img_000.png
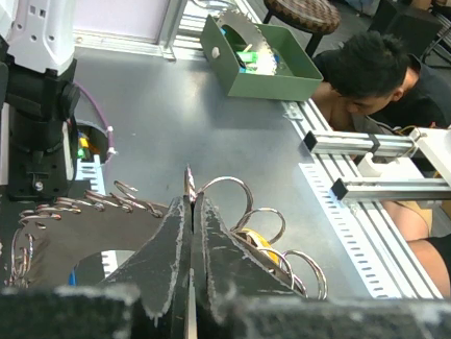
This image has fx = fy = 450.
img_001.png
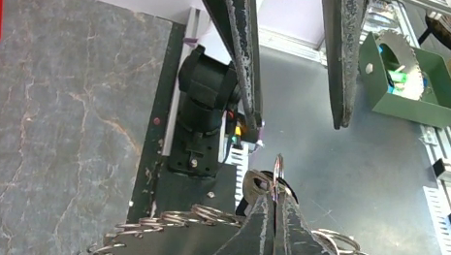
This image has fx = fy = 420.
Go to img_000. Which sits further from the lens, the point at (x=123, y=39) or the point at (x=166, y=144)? The point at (x=123, y=39).
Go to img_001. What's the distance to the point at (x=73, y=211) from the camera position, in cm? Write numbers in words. Fifty-three centimetres.
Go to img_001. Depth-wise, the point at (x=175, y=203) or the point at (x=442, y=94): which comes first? The point at (x=175, y=203).
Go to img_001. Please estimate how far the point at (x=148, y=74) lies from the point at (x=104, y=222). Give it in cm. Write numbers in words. Twenty-eight centimetres.
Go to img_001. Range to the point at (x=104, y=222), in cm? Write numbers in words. Fifty-three centimetres.
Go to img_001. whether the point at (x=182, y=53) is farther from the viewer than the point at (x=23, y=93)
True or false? True.
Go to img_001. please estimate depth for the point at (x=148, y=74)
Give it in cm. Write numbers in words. Seventy-two centimetres.
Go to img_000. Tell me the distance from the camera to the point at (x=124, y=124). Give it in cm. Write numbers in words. Sixty-nine centimetres.
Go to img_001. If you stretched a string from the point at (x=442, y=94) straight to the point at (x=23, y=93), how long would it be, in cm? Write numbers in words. Eighty-one centimetres.
